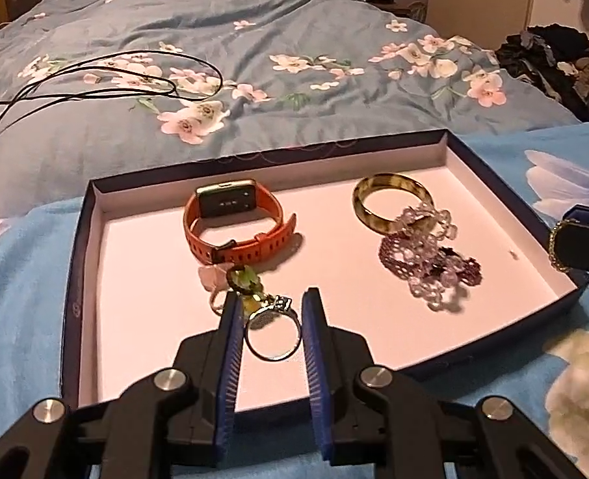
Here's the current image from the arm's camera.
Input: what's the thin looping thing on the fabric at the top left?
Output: a black cable
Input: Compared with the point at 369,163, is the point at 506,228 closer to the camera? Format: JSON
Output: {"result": true}
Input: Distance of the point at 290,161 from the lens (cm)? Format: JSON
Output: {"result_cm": 30}
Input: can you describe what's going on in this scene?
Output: a dark gripper is holding a ring over a shallow, dark-edged tray with a pale inside. there's a watch and some jewelry in the tray, which sits on blue fabric with a flower print. a thin dark cable lies on the fabric behind it.
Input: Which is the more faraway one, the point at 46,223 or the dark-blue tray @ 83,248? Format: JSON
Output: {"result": "point at 46,223"}
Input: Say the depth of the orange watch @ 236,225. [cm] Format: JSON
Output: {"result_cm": 28}
